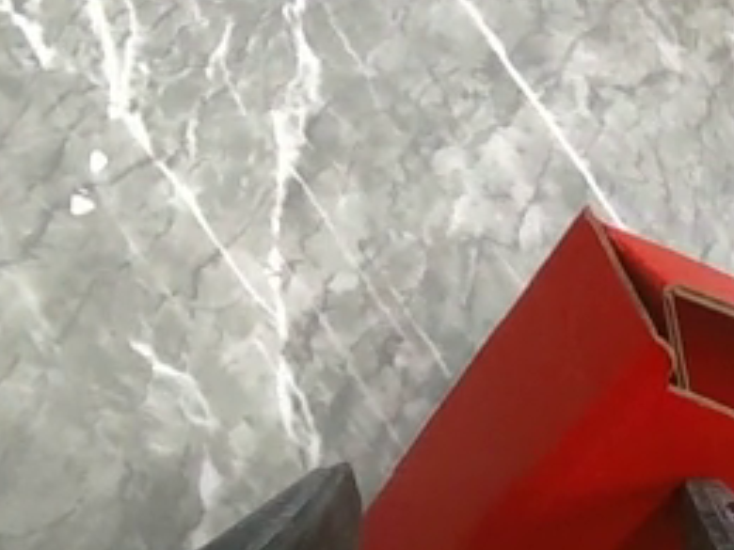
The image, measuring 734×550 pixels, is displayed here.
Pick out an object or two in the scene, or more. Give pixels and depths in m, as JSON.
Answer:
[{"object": "box", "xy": [563, 449], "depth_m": 0.139}]

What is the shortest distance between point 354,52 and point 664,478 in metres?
0.150

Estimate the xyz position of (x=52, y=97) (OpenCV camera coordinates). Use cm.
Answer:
(-5.6, -3.2, 21.7)

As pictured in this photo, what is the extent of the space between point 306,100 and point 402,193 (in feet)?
0.093

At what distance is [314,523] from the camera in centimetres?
12.7

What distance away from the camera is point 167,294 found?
203 millimetres

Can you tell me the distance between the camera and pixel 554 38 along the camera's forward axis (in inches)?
11.93

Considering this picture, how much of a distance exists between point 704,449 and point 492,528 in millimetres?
32

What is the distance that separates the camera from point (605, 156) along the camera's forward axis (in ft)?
0.936

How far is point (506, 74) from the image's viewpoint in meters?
0.285

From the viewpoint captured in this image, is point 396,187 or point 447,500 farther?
point 396,187

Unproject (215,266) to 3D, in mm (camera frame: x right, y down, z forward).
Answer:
(-27, -1, 211)

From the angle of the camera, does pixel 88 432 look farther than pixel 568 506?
Yes

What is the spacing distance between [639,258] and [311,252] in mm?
94

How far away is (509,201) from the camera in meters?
0.258

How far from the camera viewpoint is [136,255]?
0.205 metres

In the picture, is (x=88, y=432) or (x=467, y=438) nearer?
(x=467, y=438)

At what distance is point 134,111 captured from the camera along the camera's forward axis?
22.4cm
